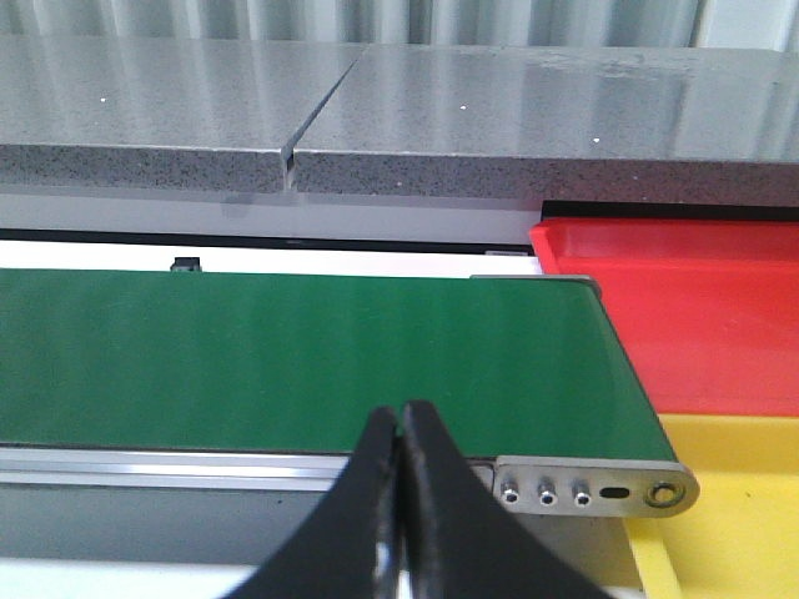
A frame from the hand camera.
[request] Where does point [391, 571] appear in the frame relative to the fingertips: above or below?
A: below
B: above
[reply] A: below
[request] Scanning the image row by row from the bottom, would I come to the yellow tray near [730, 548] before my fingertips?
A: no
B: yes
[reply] B: yes
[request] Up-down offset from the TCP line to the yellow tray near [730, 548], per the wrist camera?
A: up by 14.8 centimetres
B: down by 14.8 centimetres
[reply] B: down by 14.8 centimetres
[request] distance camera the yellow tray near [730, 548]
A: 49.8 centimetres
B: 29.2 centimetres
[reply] B: 29.2 centimetres
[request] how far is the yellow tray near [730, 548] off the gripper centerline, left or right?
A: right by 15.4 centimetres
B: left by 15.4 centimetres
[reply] A: right by 15.4 centimetres
